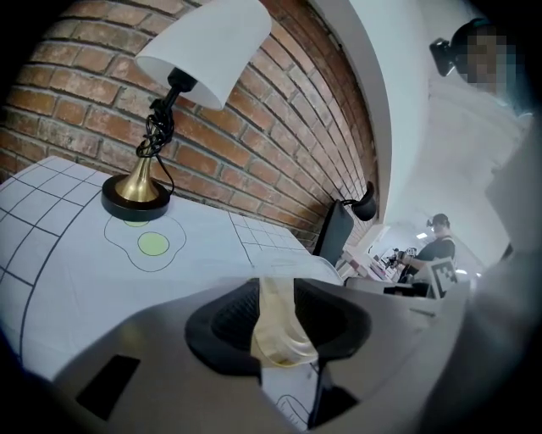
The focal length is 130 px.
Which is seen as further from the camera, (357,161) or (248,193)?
(357,161)

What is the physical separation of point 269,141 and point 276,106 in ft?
0.330

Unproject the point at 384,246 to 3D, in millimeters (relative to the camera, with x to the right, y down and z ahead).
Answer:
(3831, 1011, 3518)

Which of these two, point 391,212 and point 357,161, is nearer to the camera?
point 357,161

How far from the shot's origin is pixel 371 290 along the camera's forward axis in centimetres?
13.5

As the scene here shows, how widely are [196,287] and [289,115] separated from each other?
1.495ft

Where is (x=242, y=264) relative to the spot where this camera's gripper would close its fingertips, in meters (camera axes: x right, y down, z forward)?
(-0.064, 0.037, 0.119)

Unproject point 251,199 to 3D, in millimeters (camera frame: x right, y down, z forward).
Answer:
(-69, -59, 428)

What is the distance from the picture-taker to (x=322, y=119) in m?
0.376

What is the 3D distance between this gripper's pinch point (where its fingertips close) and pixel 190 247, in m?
0.162

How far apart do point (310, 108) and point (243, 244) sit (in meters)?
0.457

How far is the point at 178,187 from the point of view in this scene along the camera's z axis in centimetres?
28.4

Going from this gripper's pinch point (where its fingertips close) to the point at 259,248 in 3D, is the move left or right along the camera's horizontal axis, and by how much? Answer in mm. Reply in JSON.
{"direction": "left", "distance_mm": 39}

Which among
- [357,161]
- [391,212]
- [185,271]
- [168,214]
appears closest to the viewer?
[185,271]

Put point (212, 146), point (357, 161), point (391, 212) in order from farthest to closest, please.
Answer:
point (391, 212)
point (357, 161)
point (212, 146)

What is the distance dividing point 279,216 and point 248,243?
272 mm

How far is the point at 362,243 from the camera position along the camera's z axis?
2160mm

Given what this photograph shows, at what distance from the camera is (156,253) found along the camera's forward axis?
13.7 centimetres

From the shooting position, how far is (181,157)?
251 millimetres

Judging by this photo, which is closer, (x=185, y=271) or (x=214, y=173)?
(x=185, y=271)

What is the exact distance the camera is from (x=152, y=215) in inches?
6.61

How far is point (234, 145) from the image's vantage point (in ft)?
0.987

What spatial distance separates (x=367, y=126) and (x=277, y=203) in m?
0.654

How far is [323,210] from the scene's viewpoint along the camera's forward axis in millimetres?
726

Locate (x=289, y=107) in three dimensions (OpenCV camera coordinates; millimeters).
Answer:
(49, -318, 302)

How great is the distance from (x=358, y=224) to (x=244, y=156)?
1.544 metres

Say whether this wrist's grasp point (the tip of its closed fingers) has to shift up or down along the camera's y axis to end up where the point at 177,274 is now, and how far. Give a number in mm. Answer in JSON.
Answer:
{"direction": "down", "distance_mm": 22}
